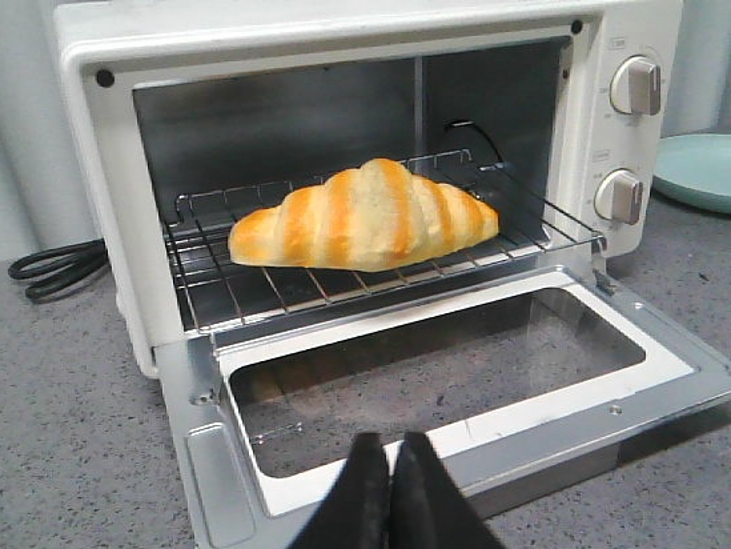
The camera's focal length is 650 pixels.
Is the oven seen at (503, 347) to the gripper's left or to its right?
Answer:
right
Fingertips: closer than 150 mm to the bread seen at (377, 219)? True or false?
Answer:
false
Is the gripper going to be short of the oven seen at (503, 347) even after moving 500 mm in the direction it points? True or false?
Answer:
false
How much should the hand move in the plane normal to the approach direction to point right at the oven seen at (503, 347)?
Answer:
79 mm to the right, 113 mm down
